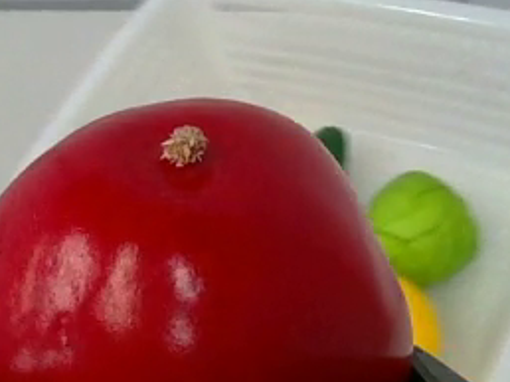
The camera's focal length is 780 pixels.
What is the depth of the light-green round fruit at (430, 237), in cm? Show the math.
True size ≈ 6.6 cm
Endpoints: (399, 175), (450, 276)
Size in the image = √((450 - 399)² + (276 - 175)²) = 113 px
Distance = focal length × true size / size in the image = 780 × 6.6 / 113 = 45.6 cm
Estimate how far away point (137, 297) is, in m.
0.10
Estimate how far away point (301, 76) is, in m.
0.57
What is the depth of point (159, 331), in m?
0.10
